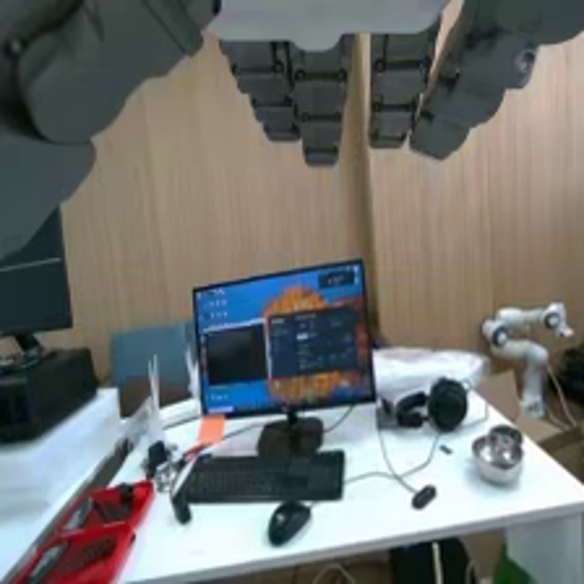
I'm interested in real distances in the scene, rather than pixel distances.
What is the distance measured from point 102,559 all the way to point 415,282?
7.573ft

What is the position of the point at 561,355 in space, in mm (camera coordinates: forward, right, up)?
(2833, 2128, -393)

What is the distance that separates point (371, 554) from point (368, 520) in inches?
44.58

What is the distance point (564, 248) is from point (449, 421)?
2.46 metres

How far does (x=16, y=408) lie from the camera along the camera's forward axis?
3.340 ft

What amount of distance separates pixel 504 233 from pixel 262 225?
6.164 ft

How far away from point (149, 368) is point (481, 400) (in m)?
1.21

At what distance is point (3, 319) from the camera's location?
114.0 centimetres

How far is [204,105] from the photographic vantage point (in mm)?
2756

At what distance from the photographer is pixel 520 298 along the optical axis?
2.79 metres

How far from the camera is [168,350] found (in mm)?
2739

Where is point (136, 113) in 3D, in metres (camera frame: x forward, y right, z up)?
(2.759, -1.235, 1.040)

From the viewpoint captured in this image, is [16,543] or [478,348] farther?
[478,348]

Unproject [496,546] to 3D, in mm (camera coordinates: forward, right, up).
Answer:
(1668, 946, -907)

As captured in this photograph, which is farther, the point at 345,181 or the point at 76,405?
the point at 345,181

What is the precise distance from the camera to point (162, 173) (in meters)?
2.79

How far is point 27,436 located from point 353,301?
3.271 ft

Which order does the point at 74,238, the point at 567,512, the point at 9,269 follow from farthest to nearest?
the point at 74,238, the point at 9,269, the point at 567,512

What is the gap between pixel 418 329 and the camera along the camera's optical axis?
264.9 centimetres

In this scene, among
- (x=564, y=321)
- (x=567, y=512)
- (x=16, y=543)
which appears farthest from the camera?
(x=564, y=321)

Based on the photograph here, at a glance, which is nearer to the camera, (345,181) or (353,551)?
(353,551)

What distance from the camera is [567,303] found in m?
2.82

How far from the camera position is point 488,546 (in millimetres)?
1685
